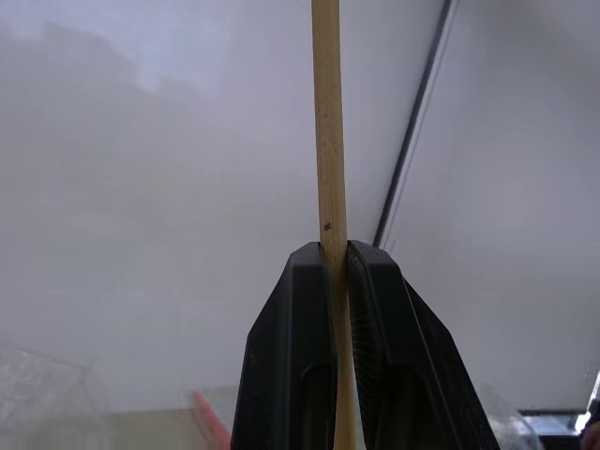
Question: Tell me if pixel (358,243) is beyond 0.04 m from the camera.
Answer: yes

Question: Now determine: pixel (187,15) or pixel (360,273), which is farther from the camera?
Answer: pixel (187,15)

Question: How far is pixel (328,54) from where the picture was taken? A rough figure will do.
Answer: 0.09 m

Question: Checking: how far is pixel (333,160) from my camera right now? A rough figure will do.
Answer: 0.10 m

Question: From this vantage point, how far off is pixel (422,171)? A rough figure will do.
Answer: 0.74 m

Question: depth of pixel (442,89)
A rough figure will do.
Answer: 0.70 m

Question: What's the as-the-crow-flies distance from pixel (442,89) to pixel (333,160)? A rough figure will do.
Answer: 0.71 m

